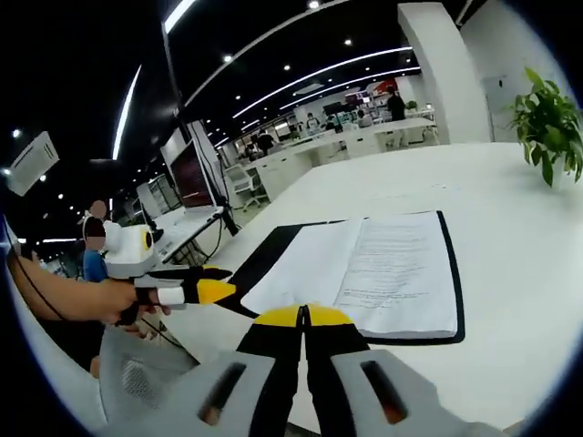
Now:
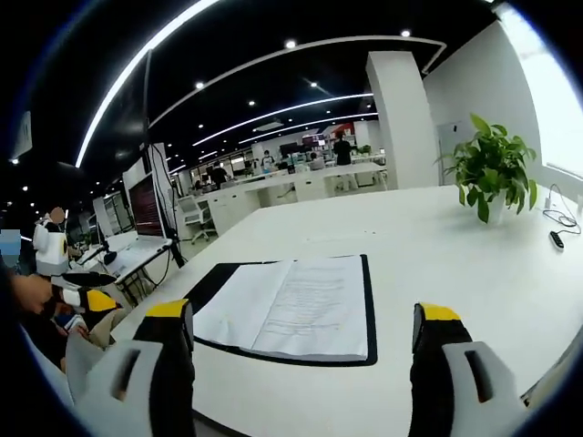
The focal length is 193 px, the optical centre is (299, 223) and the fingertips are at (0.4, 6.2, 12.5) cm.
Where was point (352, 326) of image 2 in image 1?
[441, 295]
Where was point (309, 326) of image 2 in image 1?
[392, 296]
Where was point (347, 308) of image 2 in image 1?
[433, 273]
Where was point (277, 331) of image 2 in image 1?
[355, 304]
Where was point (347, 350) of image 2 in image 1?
[438, 324]
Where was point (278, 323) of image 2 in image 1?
[355, 293]
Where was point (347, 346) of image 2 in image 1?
[438, 320]
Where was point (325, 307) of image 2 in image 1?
[408, 272]
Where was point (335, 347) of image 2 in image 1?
[426, 322]
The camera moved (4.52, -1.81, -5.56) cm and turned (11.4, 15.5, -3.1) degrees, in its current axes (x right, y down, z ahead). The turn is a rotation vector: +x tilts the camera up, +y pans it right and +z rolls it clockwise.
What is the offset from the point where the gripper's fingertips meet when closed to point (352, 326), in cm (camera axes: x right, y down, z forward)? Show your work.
In image 1: (441, 295)
Lens distortion: too large to triangulate
Depth by eye ≈ 27.3 cm
Right of the camera ≈ 8.6 cm
Down from the camera ≈ 16.8 cm
From the fingertips = (right, down, depth) - fingertips = (8.6, 16.8, 27.3) - (0.4, 6.2, 12.5) = (8.2, 10.6, 14.8) cm
Would the fingertips close on that exact spot? no
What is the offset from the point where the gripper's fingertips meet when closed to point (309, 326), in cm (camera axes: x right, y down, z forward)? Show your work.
In image 1: (392, 296)
Lens distortion: too large to triangulate
Depth by eye ≈ 29.5 cm
Right of the camera ≈ 1.7 cm
Down from the camera ≈ 17.6 cm
From the fingertips = (right, down, depth) - fingertips = (1.7, 17.6, 29.5) - (0.4, 6.2, 12.5) = (1.3, 11.4, 17.0) cm
Would the fingertips close on that exact spot? no
